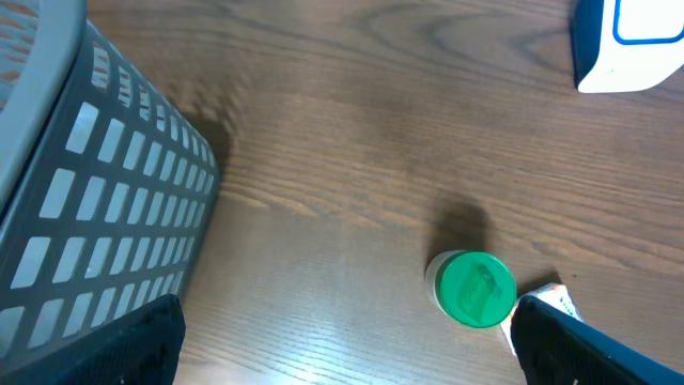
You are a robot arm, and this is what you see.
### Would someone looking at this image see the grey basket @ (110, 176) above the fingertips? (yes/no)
Yes.

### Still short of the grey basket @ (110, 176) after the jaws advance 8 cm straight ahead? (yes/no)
Yes.

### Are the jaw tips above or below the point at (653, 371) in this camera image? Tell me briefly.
In the camera image, the jaw tips are above the point at (653, 371).

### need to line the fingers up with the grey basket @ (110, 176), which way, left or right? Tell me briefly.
Relative to the end effector, the grey basket @ (110, 176) falls on the left.

